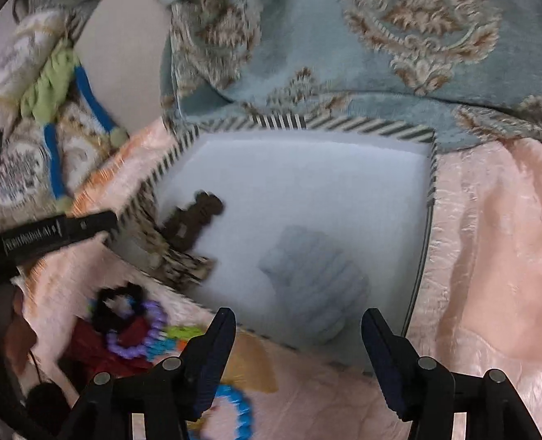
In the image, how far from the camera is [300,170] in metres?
0.27

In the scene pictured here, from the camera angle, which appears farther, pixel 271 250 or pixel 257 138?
pixel 257 138

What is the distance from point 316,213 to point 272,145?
0.13 m

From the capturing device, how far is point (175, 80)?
0.40m

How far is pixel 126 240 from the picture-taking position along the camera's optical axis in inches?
11.30

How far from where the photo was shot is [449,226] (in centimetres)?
17.3

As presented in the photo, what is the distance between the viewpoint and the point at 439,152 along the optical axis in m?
0.23

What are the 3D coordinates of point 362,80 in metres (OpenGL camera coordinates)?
(0.114, 0.187, -0.282)

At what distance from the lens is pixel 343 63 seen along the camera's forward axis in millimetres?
285

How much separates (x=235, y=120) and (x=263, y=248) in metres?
0.20

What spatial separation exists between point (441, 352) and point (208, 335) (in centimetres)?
13.7

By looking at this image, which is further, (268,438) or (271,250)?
(271,250)

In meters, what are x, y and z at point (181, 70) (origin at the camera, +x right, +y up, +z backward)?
(-0.164, 0.270, -0.378)

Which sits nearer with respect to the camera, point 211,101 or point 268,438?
point 268,438

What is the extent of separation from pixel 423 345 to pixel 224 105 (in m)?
0.44

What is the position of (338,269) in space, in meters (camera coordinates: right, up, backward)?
(0.049, -0.036, -0.180)

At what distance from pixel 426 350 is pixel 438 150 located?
20.7 cm

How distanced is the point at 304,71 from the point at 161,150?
0.29 meters

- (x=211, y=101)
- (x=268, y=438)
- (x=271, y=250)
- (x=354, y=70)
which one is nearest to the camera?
(x=268, y=438)

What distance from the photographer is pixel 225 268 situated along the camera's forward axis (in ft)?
0.71

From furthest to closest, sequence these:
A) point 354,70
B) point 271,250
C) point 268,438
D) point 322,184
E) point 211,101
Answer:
point 211,101 → point 354,70 → point 322,184 → point 271,250 → point 268,438

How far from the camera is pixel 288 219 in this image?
229 mm

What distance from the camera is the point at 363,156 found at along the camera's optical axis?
24.8cm
